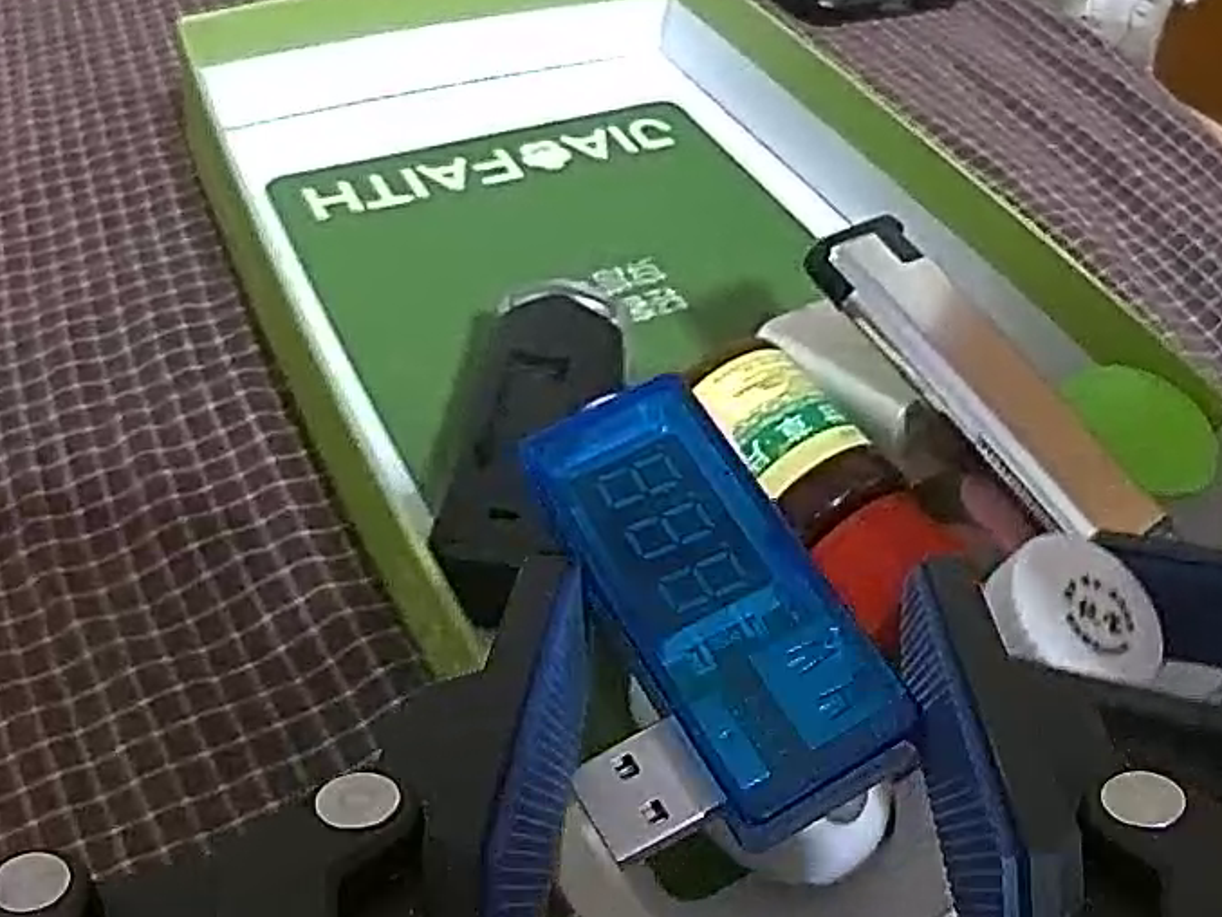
Prompt: To get to the blue USB meter, must the green box at column 932, row 157 move right or left in the picture?
Response: left

Prompt: Judging by depth from the camera, is the blue USB meter farther or closer than the green box at column 932, row 157?
Response: closer

Prompt: Can you confirm whether the blue USB meter is wider than 5.4 cm?
Response: no

Prompt: Image-space vertical direction of the green box at column 932, row 157 relative to the blue USB meter: up or down?
Response: up

